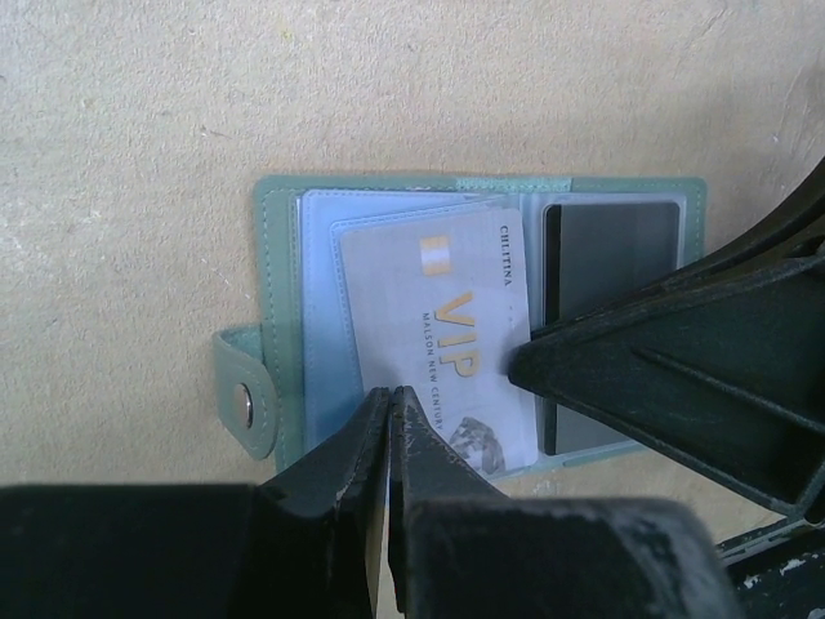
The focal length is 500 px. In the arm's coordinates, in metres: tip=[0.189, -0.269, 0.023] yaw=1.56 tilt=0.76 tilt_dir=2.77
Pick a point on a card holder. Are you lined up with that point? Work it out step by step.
Card holder: at (259, 357)
Going straight down, the gripper lands at: (381, 388)
Gap right in the image ~ -0.036 m
Gap up in the image ~ 0.013 m
Image right, in the arm's axes = (cos(yaw), sin(yaw)) = (cos(1.56), sin(1.56)) = (0.011, 1.000)
Image up, in the arm's axes = (-sin(yaw), cos(yaw)) = (-1.000, 0.011)
Move = gap right * image right + gap up * image up = -0.036 * (0.011, 1.000) + 0.013 * (-1.000, 0.011) = (-0.013, -0.036) m
New position = tip + move = (0.189, -0.269) + (-0.013, -0.036) = (0.176, -0.305) m
Length of the move = sqrt((-0.013)**2 + (-0.036)**2) = 0.038 m
Lined up (within 0.02 m)? 0.038 >= 0.02, so no
